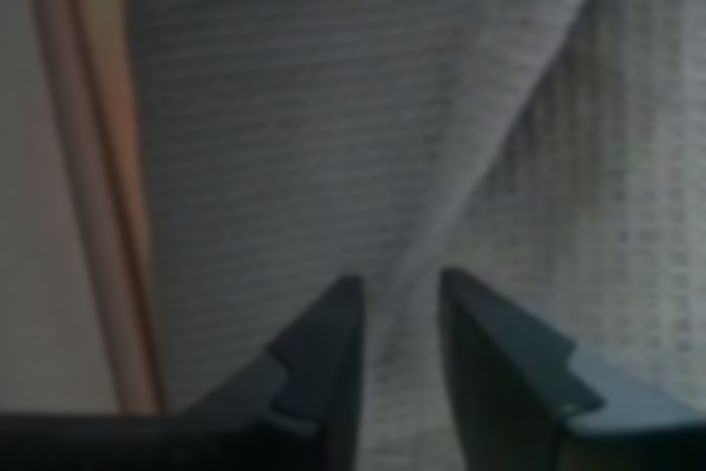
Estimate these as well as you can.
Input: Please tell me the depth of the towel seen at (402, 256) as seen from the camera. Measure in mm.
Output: 130 mm
